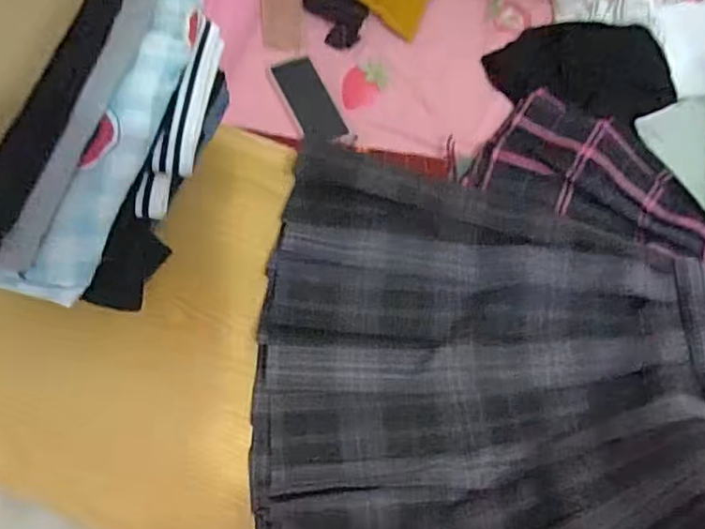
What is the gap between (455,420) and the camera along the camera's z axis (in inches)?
20.70

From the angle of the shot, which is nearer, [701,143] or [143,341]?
[143,341]

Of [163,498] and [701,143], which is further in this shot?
[701,143]

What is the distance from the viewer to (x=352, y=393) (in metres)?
0.540

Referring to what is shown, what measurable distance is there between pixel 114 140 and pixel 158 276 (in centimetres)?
17.1

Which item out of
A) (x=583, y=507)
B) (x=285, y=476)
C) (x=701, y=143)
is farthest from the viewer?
(x=701, y=143)

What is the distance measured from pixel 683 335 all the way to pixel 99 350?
516mm

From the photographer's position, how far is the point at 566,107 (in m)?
0.988

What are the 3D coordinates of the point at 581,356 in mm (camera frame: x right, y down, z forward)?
(202, 81, 529)

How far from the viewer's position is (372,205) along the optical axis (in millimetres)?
581

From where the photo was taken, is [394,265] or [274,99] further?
[274,99]

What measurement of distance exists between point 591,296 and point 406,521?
0.851 ft

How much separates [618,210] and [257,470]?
66.2cm

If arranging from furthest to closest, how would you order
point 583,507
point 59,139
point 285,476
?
point 285,476 > point 583,507 > point 59,139

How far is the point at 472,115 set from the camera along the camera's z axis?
988 millimetres

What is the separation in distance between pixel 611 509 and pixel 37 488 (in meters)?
0.481

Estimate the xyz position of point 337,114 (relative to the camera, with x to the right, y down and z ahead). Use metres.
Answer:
(-0.025, -0.242, 0.994)

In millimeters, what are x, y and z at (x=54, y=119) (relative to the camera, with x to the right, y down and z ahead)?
(-192, -93, 399)

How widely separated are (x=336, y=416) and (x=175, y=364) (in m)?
0.159

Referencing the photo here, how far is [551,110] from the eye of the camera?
97.7 cm

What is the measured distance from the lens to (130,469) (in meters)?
0.545

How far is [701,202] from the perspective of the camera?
92.8 cm

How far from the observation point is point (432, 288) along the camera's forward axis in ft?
1.867
